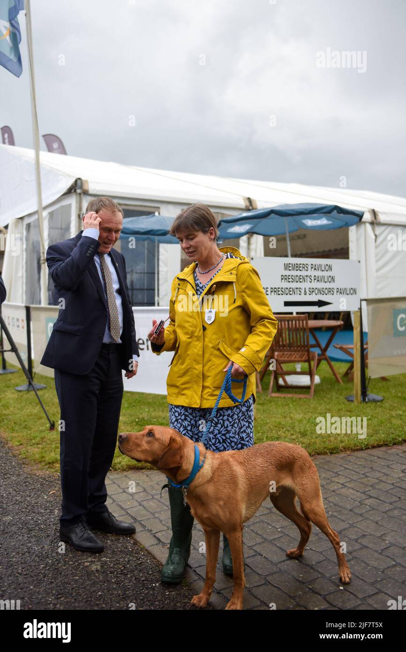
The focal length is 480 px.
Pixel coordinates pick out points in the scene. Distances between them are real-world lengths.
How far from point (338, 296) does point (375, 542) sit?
13.4 ft

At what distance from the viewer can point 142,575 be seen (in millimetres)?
2820

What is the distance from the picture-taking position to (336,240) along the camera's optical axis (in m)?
18.3

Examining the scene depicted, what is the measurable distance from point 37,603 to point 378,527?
2.26 metres

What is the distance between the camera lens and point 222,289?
2.69m

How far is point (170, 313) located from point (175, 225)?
0.62 m

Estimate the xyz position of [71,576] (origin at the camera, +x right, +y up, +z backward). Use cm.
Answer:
(-76, -146, -281)

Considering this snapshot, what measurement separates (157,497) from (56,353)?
1.67 meters

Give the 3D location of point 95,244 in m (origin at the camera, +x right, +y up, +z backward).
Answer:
(-0.62, 0.47, -2.81)

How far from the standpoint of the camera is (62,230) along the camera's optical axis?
436 inches

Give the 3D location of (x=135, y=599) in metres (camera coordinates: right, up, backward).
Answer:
(-0.36, -1.46, -2.58)

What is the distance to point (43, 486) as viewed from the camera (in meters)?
4.20

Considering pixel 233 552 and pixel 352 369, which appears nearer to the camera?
pixel 233 552

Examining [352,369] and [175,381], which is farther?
[352,369]

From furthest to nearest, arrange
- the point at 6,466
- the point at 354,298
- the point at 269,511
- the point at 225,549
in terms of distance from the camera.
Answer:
the point at 354,298, the point at 6,466, the point at 269,511, the point at 225,549

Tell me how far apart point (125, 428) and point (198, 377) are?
122 inches

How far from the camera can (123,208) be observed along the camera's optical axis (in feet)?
36.7

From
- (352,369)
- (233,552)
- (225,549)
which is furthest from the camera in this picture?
(352,369)

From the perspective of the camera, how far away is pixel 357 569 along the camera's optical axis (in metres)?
2.84

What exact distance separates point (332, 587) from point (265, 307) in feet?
5.23

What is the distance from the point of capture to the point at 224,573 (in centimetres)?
284

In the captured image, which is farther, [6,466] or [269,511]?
[6,466]

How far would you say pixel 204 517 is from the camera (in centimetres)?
242
